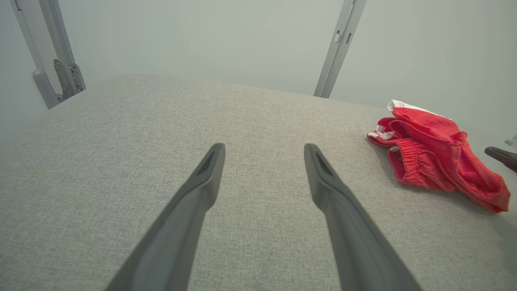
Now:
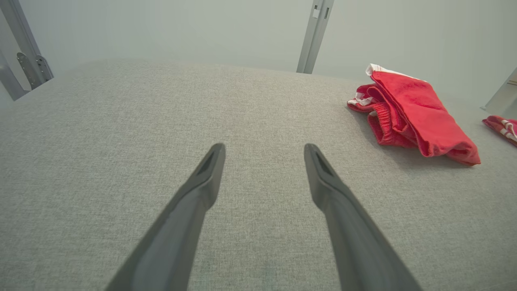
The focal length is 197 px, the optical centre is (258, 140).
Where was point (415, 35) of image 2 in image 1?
[439, 64]
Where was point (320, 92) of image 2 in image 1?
[339, 121]
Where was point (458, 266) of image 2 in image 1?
out of view
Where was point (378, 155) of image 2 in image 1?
[398, 196]
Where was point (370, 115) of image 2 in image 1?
[390, 151]
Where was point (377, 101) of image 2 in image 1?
[400, 136]
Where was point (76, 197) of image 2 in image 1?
[96, 218]
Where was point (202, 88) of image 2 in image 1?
[222, 111]
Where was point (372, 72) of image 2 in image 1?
[394, 108]
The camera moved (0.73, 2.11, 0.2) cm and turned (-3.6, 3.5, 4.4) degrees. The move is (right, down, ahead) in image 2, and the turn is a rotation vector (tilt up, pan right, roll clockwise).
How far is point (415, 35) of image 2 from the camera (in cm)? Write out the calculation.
In image 1: (439, 64)
Lens distortion: too large to triangulate
Depth by eye ≈ 71.7 cm
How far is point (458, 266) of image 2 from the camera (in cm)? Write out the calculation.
In image 1: out of view, so can't triangulate
Depth by eye ≈ 16.6 cm
